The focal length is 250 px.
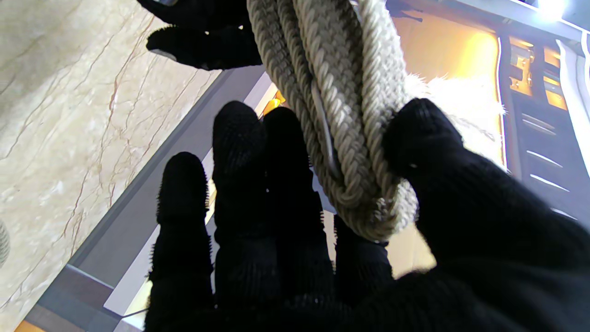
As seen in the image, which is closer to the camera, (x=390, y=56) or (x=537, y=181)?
(x=390, y=56)

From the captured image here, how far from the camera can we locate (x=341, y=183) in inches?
3.67

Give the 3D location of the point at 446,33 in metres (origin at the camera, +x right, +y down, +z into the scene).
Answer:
(0.458, -0.399, 0.754)

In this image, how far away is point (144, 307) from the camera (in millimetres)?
341

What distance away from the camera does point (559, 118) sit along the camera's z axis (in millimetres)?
634

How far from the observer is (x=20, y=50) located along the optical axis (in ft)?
0.658

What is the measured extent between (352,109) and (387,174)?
0.99 inches

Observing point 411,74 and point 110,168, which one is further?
point 411,74

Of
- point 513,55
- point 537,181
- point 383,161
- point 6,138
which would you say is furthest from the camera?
point 513,55

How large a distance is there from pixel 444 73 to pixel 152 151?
72.0cm

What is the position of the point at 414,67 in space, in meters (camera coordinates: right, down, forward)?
(0.314, -0.259, 0.660)

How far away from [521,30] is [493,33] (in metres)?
0.122

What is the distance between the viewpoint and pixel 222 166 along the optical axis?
0.268 feet

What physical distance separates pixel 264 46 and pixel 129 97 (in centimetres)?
32.2

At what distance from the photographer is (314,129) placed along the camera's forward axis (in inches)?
3.82

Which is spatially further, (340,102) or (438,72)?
(438,72)

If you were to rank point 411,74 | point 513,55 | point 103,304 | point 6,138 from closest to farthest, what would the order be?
point 6,138, point 103,304, point 411,74, point 513,55

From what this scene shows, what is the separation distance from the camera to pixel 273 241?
3.52 inches

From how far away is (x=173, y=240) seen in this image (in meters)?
0.097

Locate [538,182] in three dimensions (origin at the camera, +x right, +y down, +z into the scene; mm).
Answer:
(521, 35, 530)

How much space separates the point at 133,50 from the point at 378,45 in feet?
1.113

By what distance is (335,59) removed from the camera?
3.43 inches

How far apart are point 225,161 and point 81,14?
0.275 meters
